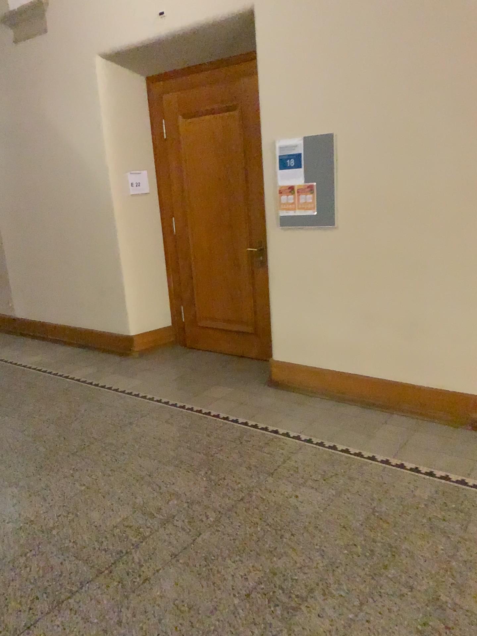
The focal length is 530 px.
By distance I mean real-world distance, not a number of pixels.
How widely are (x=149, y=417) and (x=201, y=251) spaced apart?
5.89 ft

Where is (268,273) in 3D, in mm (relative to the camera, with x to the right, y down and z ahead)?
(229, -281, 3922)

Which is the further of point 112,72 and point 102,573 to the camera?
point 112,72

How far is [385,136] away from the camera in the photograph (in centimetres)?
317

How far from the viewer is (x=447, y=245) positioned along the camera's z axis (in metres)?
3.11

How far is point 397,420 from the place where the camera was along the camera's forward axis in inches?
134

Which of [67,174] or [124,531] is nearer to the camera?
[124,531]

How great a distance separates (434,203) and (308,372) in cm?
150

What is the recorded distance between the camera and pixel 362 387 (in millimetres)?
3641

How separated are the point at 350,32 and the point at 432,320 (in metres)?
1.81

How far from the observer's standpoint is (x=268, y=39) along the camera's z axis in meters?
3.49

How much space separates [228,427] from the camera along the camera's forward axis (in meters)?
3.48

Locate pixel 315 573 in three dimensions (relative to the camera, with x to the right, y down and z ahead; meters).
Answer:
(0.32, 1.07, 2.15)

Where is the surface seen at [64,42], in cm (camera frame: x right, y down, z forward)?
(-151, -236, 462)

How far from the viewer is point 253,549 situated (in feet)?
7.58

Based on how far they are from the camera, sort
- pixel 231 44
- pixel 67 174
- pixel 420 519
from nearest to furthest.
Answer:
pixel 420 519 < pixel 231 44 < pixel 67 174

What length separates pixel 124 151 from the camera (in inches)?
188

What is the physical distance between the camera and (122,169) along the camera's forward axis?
4805 mm

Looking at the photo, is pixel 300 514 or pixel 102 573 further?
pixel 300 514

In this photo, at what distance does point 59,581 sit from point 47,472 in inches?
37.9

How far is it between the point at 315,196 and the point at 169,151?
6.15ft

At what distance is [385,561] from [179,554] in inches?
34.6

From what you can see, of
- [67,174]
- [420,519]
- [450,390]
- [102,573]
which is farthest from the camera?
[67,174]
